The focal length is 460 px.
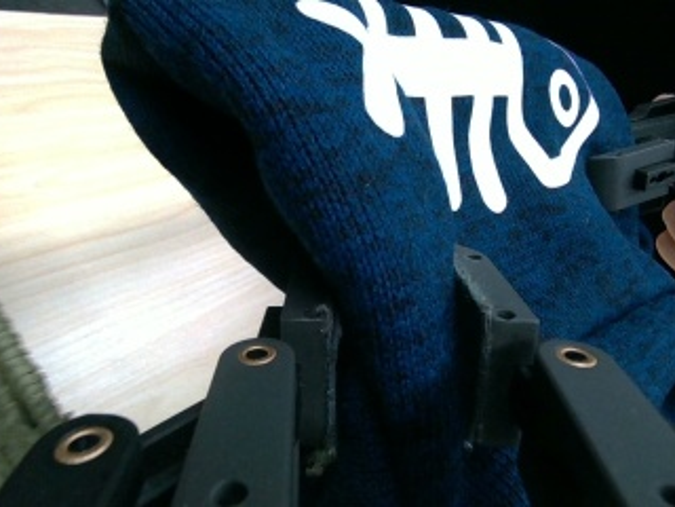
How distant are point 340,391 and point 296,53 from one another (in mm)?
62

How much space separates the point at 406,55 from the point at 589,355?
0.080 metres

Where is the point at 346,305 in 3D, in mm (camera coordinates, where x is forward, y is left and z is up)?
(80, -2, -9)

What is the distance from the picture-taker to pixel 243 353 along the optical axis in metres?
0.071

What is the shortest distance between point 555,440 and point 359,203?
0.045 metres

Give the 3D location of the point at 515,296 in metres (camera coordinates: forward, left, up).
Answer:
(0.080, -0.032, -0.008)

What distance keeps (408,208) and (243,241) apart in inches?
1.62

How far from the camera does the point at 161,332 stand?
0.920 ft

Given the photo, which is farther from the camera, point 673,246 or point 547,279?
point 673,246

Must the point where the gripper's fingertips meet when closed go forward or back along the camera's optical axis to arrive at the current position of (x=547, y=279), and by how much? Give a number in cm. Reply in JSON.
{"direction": "forward", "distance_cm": 3.4}

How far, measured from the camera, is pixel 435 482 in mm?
82

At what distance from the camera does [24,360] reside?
13.2cm

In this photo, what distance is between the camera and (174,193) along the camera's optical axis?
1.153ft

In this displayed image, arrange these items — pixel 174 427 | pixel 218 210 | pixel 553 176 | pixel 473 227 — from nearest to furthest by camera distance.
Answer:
pixel 174 427, pixel 218 210, pixel 473 227, pixel 553 176

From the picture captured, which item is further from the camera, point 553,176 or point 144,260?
point 144,260

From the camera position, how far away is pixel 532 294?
0.141m

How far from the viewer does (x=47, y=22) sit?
0.398 m

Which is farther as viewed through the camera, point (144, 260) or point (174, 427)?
point (144, 260)

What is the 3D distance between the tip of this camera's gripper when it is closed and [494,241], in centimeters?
4.4

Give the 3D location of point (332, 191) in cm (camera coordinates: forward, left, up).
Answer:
(7.7, 0.1, 1.0)

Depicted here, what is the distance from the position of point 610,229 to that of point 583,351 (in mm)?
124

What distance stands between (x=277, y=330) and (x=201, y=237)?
0.273 metres

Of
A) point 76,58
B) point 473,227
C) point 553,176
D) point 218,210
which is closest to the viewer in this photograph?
point 218,210

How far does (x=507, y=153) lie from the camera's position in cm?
15.0

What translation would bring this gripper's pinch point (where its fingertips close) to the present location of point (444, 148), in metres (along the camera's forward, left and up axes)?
(0.010, -0.017, 0.036)

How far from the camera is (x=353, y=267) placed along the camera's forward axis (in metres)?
0.078

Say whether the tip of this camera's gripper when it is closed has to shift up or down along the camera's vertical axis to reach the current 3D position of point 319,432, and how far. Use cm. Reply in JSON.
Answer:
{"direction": "down", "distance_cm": 2.2}
